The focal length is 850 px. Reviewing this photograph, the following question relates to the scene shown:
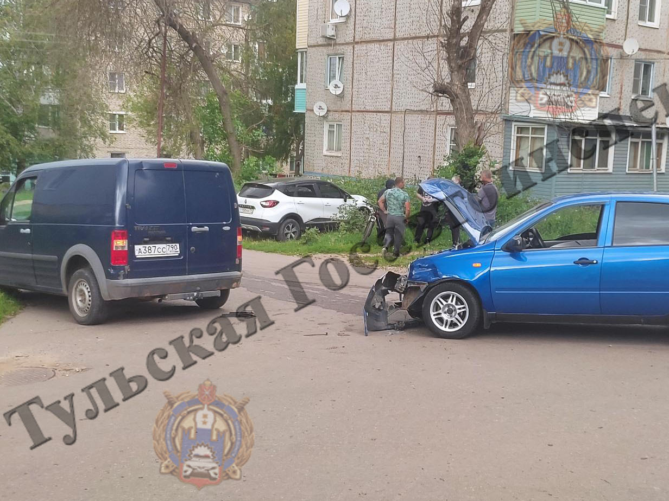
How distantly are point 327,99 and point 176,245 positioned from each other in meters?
26.2

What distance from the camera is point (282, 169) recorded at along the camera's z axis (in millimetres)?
45545

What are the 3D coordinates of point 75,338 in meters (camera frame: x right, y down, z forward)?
(-2.80, 0.96, 9.47)

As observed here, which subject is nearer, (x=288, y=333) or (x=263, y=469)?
(x=263, y=469)

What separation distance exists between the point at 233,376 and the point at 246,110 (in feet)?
117

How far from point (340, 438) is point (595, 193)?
4803 millimetres

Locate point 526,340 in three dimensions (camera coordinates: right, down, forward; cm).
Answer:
(207, 98, 907)

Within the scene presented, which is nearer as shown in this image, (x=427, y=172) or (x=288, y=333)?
(x=288, y=333)

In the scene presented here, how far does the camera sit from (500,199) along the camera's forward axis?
19443 millimetres

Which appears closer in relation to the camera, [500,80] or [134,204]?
[134,204]

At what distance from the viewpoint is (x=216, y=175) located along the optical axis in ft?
34.3

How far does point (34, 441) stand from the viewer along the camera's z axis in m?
5.92

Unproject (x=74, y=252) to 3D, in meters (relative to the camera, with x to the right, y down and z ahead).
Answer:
(-3.03, 0.02, 10.20)

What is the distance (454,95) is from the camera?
63.4 ft

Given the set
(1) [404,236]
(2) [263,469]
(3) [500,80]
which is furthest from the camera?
(3) [500,80]

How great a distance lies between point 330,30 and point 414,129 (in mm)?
6052

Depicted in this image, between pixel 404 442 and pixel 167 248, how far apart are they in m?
5.13

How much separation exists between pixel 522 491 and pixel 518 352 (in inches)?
149

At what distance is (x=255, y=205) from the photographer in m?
20.2

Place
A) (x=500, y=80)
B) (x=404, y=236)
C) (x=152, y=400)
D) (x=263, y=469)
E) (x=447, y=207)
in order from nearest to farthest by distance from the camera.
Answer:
(x=263, y=469)
(x=152, y=400)
(x=447, y=207)
(x=404, y=236)
(x=500, y=80)

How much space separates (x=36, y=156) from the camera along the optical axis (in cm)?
4544

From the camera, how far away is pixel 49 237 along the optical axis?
1063cm

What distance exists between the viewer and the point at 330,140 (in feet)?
117
